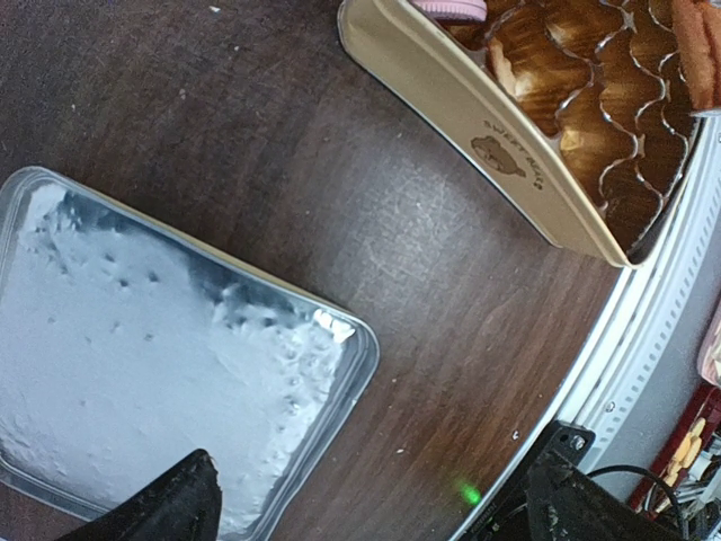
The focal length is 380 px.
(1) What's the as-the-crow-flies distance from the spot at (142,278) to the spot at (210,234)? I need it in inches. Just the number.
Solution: 1.4
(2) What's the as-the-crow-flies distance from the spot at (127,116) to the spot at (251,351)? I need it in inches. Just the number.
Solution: 4.6
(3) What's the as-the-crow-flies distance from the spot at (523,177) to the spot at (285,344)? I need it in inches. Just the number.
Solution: 5.1
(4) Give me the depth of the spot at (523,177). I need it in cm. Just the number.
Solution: 15.2
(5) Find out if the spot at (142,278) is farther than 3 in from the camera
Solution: Yes.
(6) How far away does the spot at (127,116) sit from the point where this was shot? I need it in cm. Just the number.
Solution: 12.3
